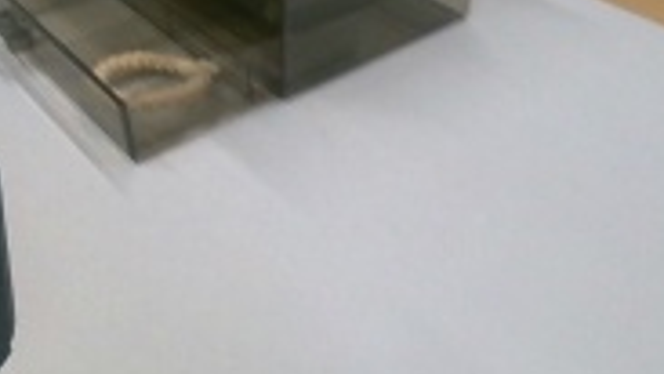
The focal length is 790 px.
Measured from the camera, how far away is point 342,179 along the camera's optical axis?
0.331 m

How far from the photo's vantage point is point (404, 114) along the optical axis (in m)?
0.370

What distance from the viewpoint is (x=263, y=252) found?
11.68 inches

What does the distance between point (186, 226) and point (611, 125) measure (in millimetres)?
199

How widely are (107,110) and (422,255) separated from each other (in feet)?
0.486

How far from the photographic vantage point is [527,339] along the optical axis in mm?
271

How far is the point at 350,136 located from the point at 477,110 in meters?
0.064

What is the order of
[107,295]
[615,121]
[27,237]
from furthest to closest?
1. [615,121]
2. [27,237]
3. [107,295]

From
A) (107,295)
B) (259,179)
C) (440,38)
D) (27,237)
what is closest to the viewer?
(107,295)

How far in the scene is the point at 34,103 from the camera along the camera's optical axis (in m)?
0.366

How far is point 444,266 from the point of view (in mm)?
296

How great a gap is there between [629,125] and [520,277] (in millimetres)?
118

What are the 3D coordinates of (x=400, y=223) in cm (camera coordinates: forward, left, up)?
(31.3, -2.7, -1.4)

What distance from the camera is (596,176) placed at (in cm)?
34.0

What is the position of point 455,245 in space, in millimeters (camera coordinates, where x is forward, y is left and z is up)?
(305, -46, -22)

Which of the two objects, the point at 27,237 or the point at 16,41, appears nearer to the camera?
the point at 27,237

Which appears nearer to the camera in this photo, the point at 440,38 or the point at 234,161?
the point at 234,161

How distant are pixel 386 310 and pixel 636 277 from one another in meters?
0.094

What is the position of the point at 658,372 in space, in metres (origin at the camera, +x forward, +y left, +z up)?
(0.263, -0.104, -0.059)

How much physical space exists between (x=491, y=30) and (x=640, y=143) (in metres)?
0.111

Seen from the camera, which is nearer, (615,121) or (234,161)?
(234,161)

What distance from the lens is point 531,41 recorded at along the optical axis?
0.425 meters

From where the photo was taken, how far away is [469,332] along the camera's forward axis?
0.893 feet
